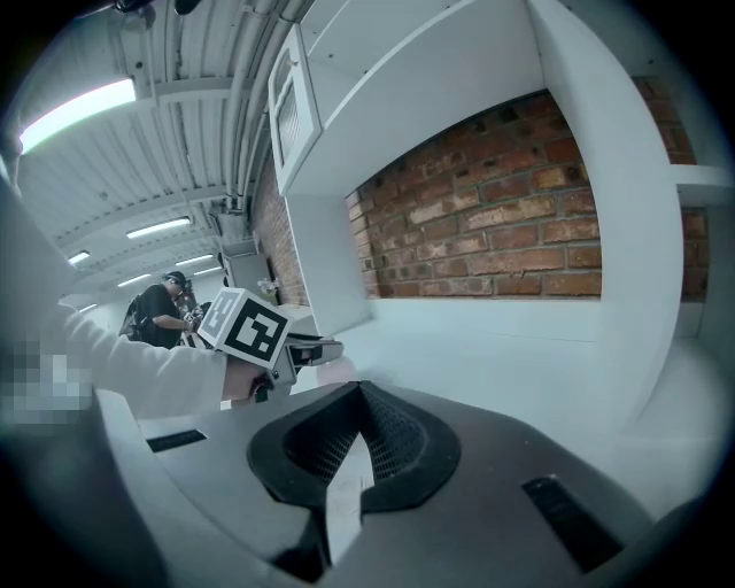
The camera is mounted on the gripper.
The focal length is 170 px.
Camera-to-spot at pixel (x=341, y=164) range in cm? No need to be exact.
Estimated at 41 centimeters.
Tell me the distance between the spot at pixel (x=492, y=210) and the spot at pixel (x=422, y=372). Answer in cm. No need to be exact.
Straight line: 41 centimeters.
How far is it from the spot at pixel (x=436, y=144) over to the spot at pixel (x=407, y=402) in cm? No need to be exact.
I get 59 centimeters.
